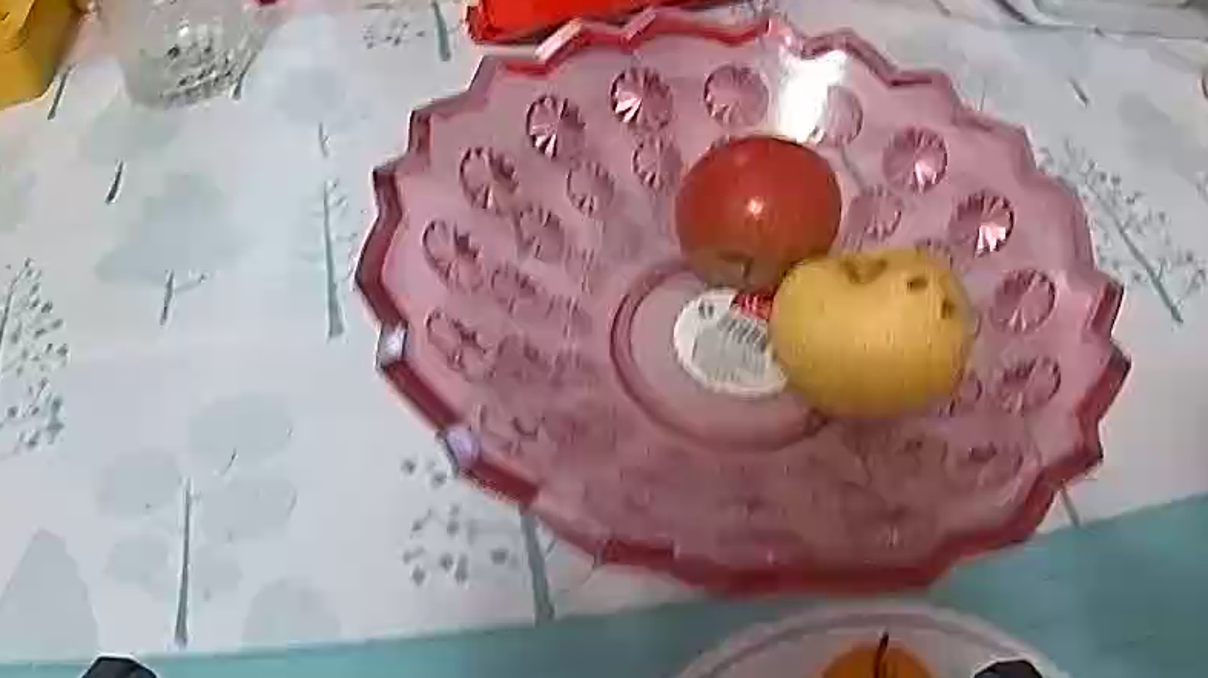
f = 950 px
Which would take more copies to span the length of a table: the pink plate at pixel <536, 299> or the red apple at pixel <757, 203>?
The red apple.
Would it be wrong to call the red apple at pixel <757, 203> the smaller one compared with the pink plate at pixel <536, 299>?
No.
